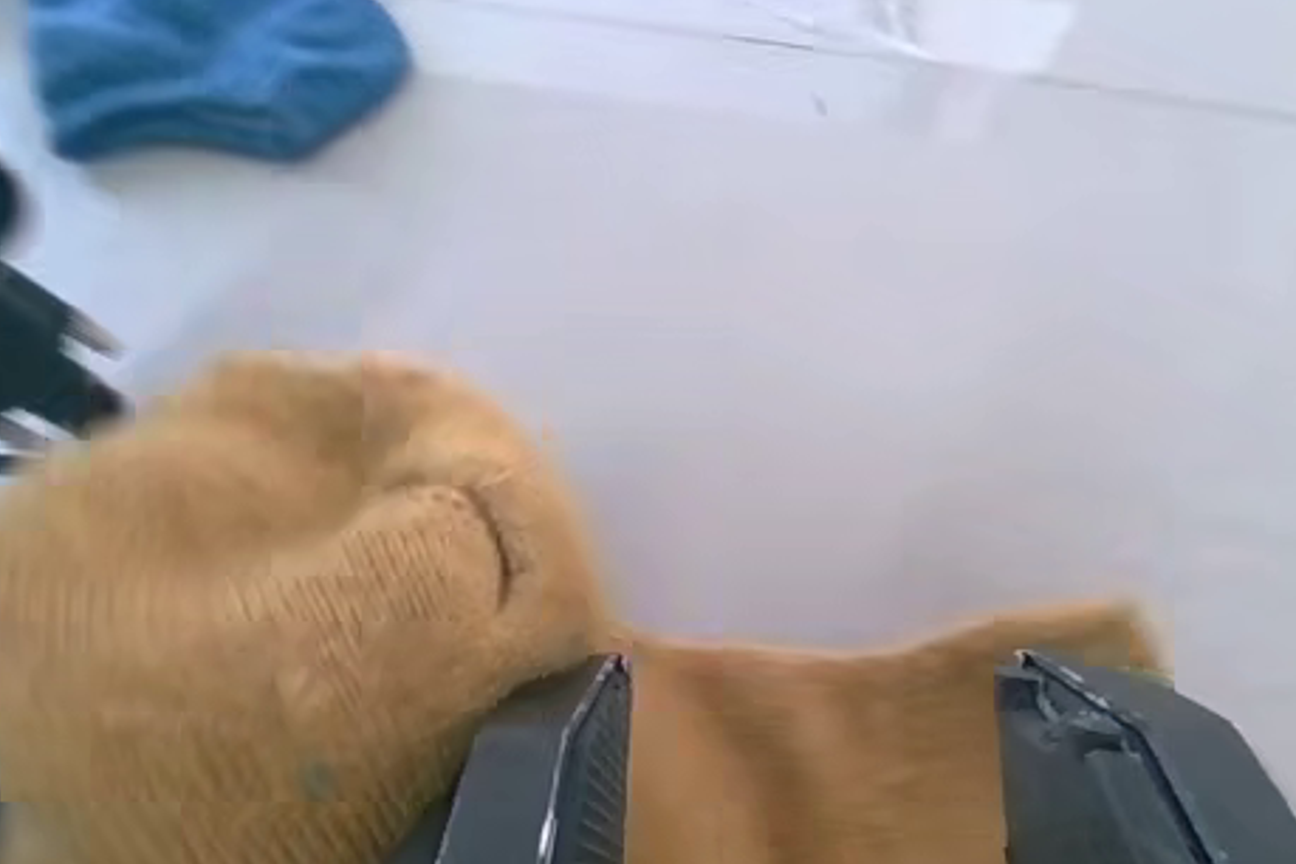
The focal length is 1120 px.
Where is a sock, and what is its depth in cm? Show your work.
Location: (187, 26)
Endpoints: (29, 29), (396, 29)
Span in pixels = 396 - 29 = 367 px
Actual span ≈ 10.1 cm
Distance from the camera = focal length * actual span / span in pixels = 1120 * 10.1 / 367 = 30.8 cm
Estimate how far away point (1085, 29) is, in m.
0.26
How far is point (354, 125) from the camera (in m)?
0.28
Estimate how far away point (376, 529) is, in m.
0.09
